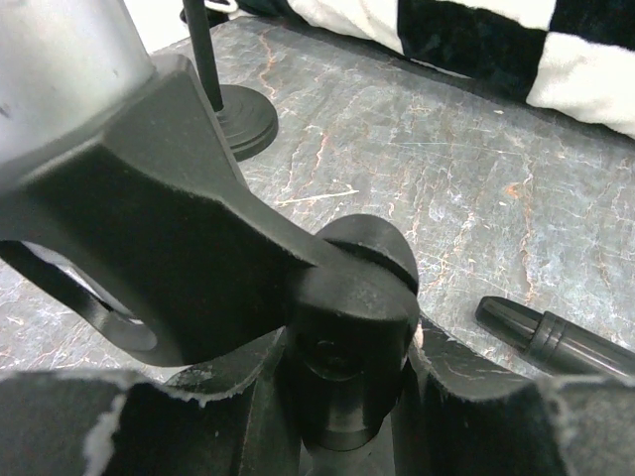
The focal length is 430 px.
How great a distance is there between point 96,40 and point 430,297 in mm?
256

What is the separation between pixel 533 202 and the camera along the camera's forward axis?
0.348 meters

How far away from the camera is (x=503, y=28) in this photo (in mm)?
374

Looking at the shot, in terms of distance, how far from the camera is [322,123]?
16.69 inches

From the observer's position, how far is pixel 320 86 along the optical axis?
1.540 feet

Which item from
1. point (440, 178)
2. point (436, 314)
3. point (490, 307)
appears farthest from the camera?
point (440, 178)

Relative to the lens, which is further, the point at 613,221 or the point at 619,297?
the point at 613,221

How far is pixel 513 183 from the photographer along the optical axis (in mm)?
365

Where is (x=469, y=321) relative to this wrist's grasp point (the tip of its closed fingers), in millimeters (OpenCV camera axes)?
(90, 36, 127)

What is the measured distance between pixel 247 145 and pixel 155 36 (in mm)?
271

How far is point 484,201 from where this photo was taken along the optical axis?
1.147 feet

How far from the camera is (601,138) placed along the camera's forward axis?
0.408 metres

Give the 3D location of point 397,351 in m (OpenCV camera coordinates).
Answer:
(0.016, 0.023, 0.086)

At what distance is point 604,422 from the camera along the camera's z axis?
0.031 m

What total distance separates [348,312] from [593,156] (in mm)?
418

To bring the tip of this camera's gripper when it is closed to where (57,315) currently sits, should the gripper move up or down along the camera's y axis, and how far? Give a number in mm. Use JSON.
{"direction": "down", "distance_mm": 31}

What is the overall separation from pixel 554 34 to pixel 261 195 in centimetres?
28.4

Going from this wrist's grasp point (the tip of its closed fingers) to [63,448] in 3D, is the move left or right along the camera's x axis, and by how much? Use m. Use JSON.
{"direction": "left", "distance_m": 0.029}

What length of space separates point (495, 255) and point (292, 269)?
266 millimetres

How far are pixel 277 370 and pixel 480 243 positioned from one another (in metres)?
0.277

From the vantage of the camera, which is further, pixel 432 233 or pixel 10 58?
pixel 432 233

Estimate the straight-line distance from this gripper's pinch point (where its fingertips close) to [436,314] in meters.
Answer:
0.151

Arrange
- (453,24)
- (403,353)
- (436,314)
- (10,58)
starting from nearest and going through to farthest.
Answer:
1. (10,58)
2. (403,353)
3. (436,314)
4. (453,24)

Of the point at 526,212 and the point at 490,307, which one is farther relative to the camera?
the point at 526,212

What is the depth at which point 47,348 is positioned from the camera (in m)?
0.271

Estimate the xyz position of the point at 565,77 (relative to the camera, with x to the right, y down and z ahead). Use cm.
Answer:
(22.7, -14.7, 37.4)

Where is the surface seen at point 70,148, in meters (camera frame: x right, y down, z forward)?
(-0.038, -0.014, 0.070)
